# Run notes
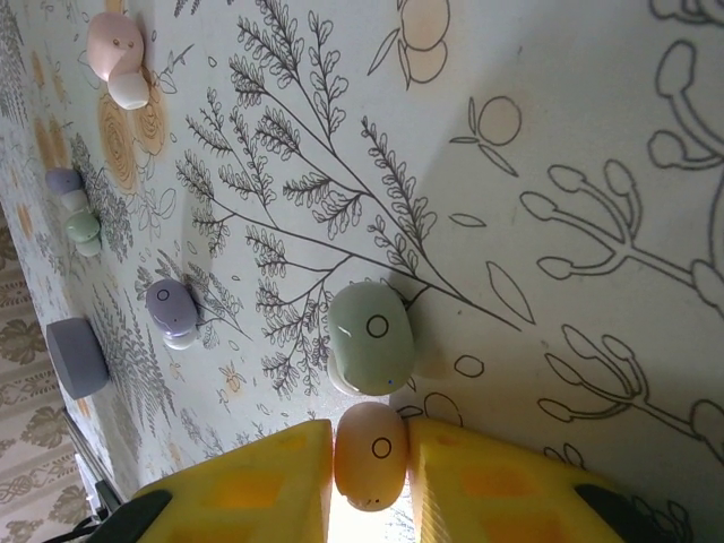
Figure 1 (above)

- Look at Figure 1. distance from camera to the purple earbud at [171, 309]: 0.16 meters
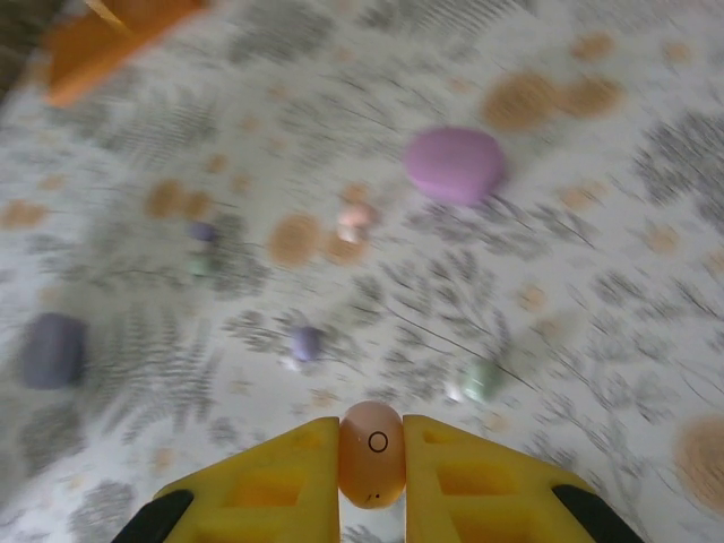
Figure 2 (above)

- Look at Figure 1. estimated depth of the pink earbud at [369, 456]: 0.09 meters
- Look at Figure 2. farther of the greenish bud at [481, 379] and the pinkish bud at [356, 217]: the pinkish bud
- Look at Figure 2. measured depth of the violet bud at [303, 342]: 0.26 meters
